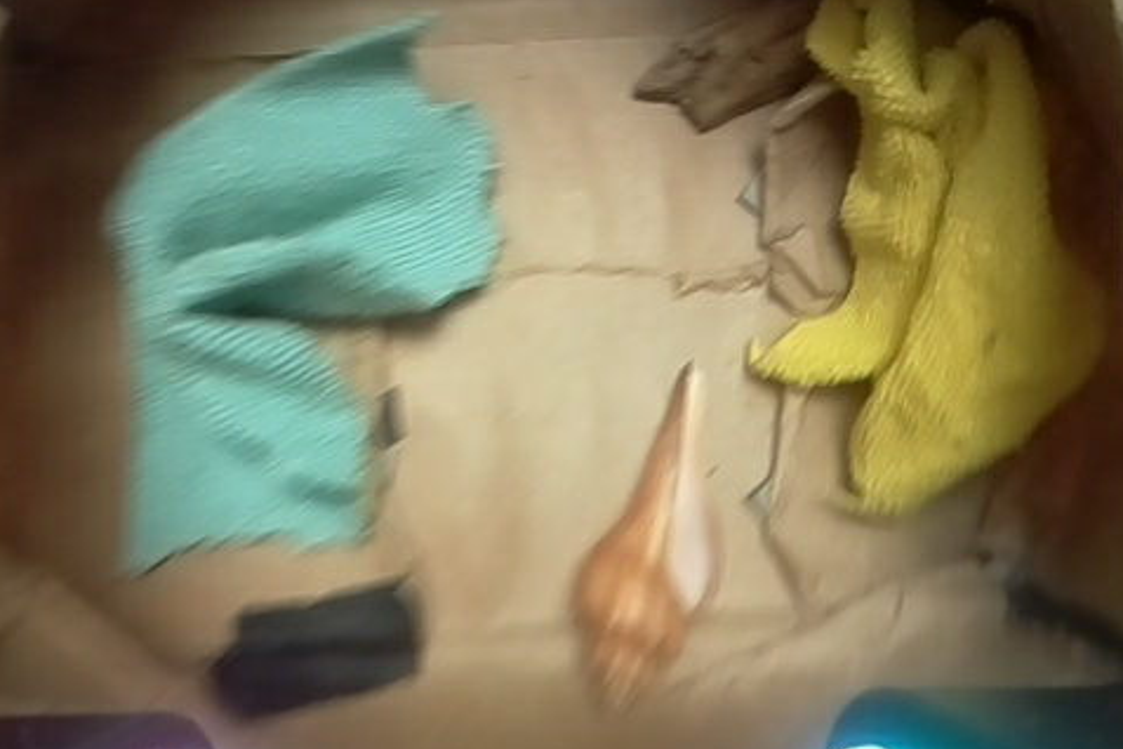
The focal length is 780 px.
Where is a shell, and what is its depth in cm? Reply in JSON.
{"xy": [650, 561], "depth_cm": 18.5}
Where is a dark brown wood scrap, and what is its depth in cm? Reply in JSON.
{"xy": [735, 62], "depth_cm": 19.1}
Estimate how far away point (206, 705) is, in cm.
19.3
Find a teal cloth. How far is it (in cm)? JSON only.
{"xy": [300, 293], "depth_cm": 17.5}
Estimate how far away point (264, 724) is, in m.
0.194
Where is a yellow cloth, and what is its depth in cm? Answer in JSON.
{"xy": [954, 293], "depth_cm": 15.9}
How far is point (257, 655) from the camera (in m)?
0.194
